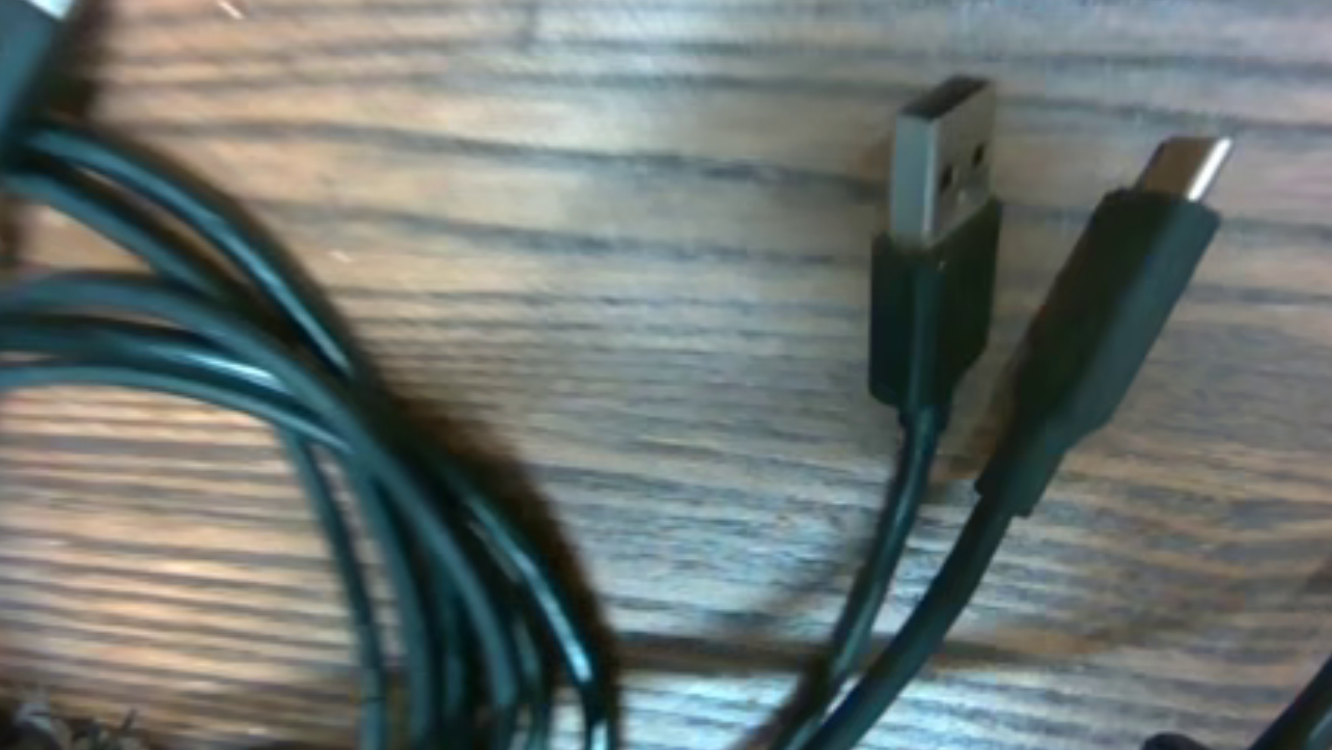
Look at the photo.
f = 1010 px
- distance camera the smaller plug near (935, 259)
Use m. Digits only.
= 0.098
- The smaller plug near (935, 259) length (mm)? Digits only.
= 34
